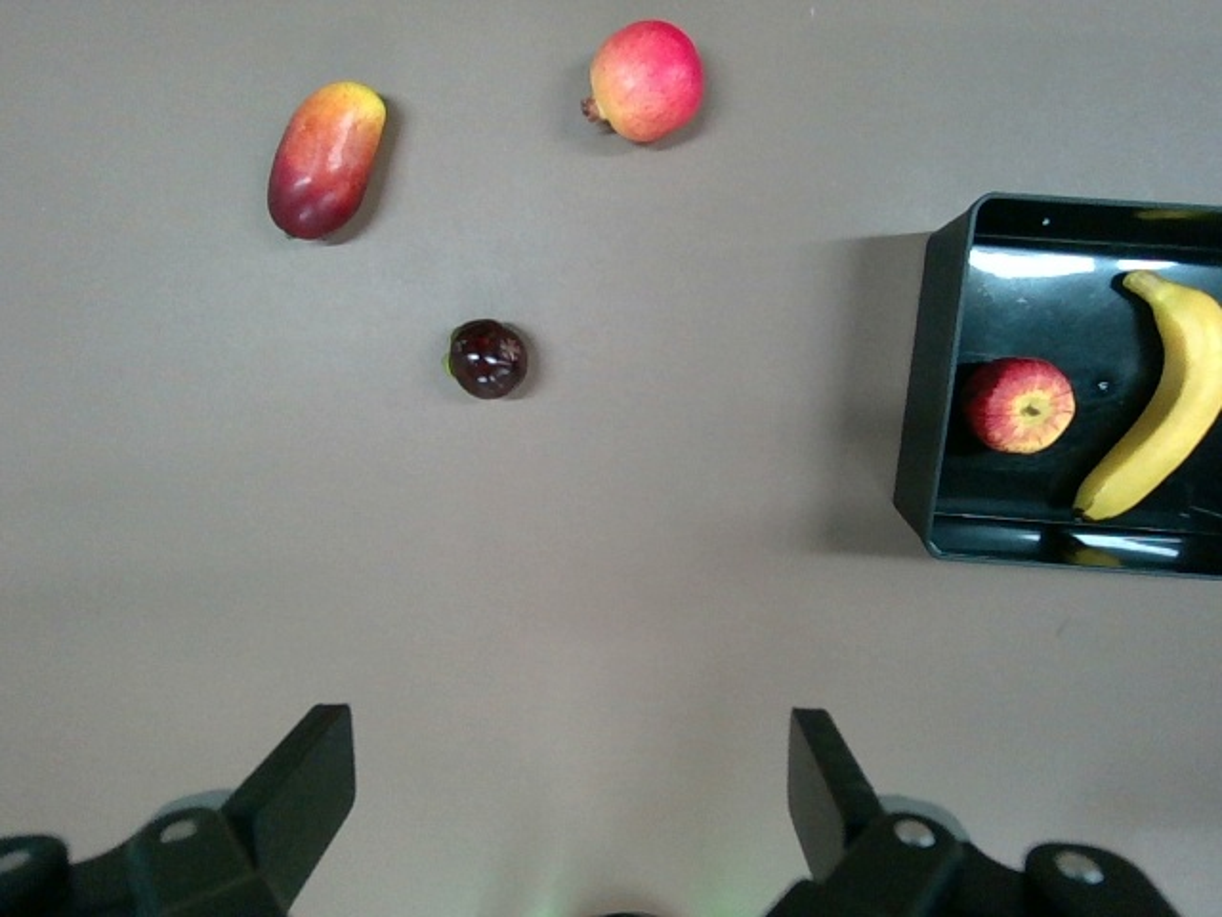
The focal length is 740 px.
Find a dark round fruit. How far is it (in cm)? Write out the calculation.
Position in the image: (485, 362)
Edge pixels: (458, 328), (516, 386)
Size in pixels = √((516 - 458)² + (386 - 328)²) = 82 px
True size ≈ 6.1 cm
Depth = focal length × true size / size in pixels = 740 × 6.1 / 82 = 55.0 cm
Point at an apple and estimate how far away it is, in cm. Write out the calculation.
Position in the image: (1020, 405)
Edge pixels: (1017, 358), (1017, 451)
Size in pixels = 451 - 358 = 93 px
True size ≈ 6.7 cm
Depth = focal length × true size / size in pixels = 740 × 6.7 / 93 = 53.3 cm
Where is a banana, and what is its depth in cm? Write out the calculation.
Position in the image: (1177, 419)
Edge pixels: (1137, 503), (1184, 287)
Size in pixels = √((1184 - 1137)² + (503 - 287)²) = 221 px
True size ≈ 16.4 cm
Depth = focal length × true size / size in pixels = 740 × 16.4 / 221 = 54.9 cm
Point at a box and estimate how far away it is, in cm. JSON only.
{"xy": [1024, 272], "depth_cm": 56.7}
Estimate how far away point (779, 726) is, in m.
0.644
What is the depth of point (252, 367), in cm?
61.2
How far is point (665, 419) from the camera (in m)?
0.602
